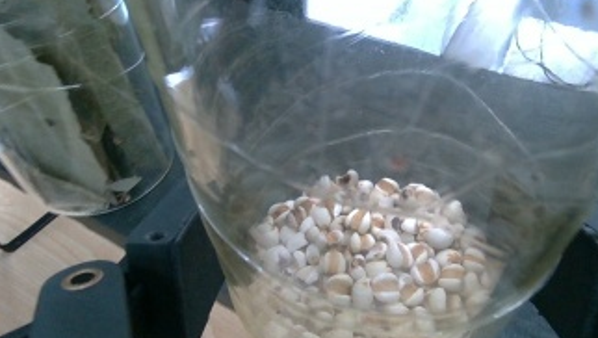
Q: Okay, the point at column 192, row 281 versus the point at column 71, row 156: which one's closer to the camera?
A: The point at column 192, row 281
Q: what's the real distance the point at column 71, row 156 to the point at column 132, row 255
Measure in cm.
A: Around 10.7 cm
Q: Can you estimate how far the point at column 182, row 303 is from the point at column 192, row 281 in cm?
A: Around 0.5 cm
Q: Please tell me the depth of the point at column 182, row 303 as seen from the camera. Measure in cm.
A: Around 7.6 cm
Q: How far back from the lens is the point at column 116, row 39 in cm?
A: Around 14.8 cm
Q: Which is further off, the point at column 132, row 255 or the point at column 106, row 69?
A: The point at column 106, row 69
